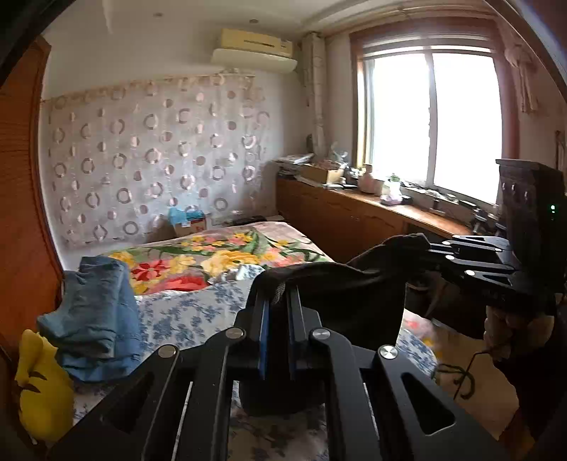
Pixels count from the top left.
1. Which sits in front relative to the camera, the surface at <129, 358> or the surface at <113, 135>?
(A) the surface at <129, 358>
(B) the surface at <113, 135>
A
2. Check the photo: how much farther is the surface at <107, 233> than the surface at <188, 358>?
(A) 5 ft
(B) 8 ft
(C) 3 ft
A
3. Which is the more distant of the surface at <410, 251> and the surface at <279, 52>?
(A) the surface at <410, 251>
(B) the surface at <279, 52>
B
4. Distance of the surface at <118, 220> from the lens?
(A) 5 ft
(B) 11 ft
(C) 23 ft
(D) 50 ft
A
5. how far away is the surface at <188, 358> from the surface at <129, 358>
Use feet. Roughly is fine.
1 ft
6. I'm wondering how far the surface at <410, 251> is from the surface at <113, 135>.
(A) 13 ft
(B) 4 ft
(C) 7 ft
C
